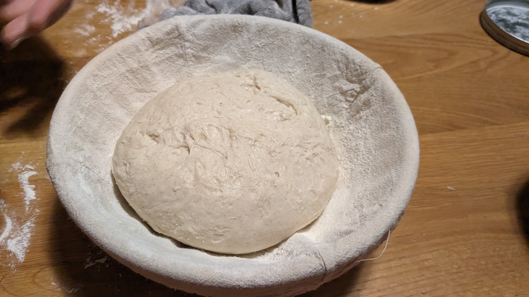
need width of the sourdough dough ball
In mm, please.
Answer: roughly 176 mm
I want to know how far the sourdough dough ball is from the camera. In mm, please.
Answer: roughly 271 mm
